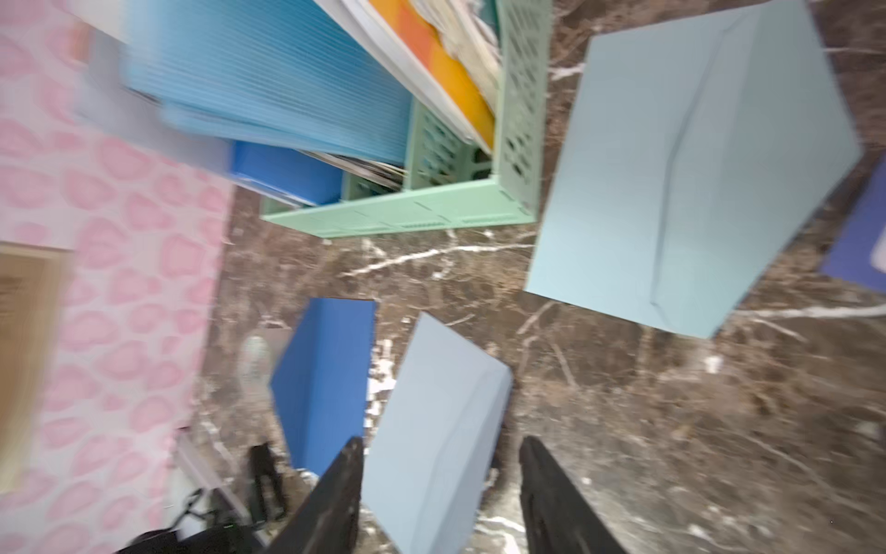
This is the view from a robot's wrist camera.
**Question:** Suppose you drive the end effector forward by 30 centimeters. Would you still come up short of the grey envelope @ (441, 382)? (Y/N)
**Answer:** N.

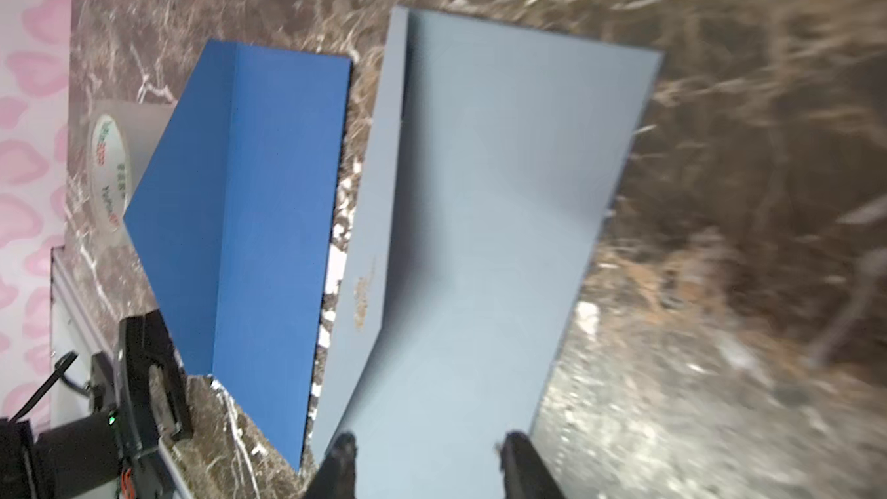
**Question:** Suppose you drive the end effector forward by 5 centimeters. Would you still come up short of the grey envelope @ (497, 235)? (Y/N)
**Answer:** Y.

